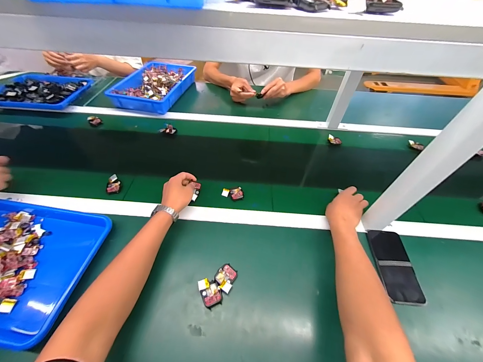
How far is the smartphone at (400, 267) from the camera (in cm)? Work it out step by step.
Edge pixels: (378, 230), (410, 304)
Real size parallel to the image plane ≈ 18.5 cm
Size in the image = √((410 − 378)² + (304 − 230)²) = 81 px
Focal length ≈ 210 px
Depth = focal length × real size ÷ size in the image = 210 × 18.5 ÷ 81 = 48.0 cm
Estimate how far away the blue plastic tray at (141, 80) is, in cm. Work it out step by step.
Edge pixels: (104, 94), (196, 68)
Real size parallel to the image plane ≈ 42.9 cm
Size in the image = √((196 − 104)² + (94 − 68)²) = 96 px
Depth = focal length × real size ÷ size in the image = 210 × 42.9 ÷ 96 = 93.8 cm
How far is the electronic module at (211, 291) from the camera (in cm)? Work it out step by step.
Edge pixels: (205, 278), (215, 305)
Real size parallel to the image plane ≈ 6.0 cm
Size in the image = √((215 − 205)² + (305 − 278)²) = 29 px
Depth = focal length × real size ÷ size in the image = 210 × 6.0 ÷ 29 = 43.4 cm
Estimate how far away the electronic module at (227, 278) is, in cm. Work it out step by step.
Edge pixels: (231, 266), (219, 288)
Real size parallel to the image plane ≈ 5.4 cm
Size in the image = √((231 − 219)² + (288 − 266)²) = 25 px
Depth = focal length × real size ÷ size in the image = 210 × 5.4 ÷ 25 = 45.4 cm
